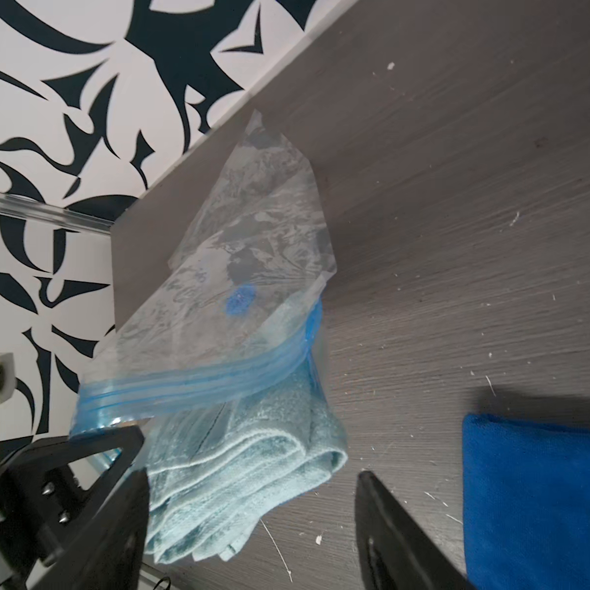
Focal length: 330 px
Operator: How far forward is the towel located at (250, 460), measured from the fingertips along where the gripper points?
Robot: 6.1 cm.
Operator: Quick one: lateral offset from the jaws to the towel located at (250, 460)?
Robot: 0.9 cm to the left.
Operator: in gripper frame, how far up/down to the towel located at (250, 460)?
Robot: 6.6 cm down.
